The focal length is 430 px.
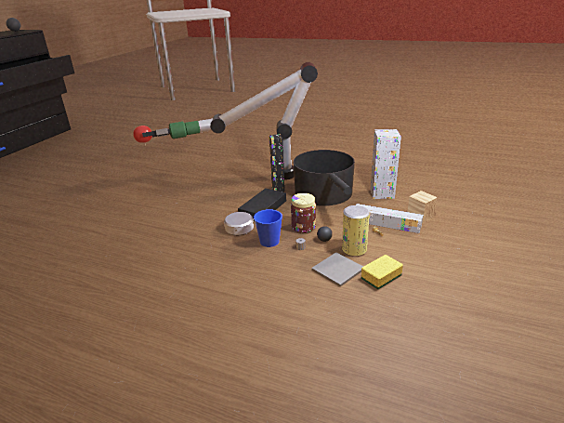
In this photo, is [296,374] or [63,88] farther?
[63,88]

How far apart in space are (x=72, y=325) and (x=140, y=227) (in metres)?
0.42

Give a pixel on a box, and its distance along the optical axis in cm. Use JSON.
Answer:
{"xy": [264, 202], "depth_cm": 135.7}

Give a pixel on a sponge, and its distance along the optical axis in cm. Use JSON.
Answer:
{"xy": [381, 271], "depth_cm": 102.3}

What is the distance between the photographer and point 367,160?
1.69m

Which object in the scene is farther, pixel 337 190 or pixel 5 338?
pixel 337 190

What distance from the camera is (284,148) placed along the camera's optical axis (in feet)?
4.99

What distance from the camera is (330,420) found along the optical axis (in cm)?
73.0

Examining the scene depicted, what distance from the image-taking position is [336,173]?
1.33 metres

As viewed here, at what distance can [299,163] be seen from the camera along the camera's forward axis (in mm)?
1478

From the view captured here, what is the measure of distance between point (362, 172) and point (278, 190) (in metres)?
0.34

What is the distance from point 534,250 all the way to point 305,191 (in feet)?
2.17

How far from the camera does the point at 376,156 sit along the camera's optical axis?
134.0 centimetres

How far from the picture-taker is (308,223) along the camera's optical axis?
1.23 meters

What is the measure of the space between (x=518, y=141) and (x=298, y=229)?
1145 mm

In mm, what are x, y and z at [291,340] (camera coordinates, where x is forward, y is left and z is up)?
(890, -19, -266)

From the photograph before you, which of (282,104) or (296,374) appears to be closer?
(296,374)

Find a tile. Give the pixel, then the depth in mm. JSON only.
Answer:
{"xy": [337, 269], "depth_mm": 1082}

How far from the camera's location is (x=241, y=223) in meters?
1.24

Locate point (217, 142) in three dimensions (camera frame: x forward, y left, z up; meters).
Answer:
(1.934, 0.287, 0.309)
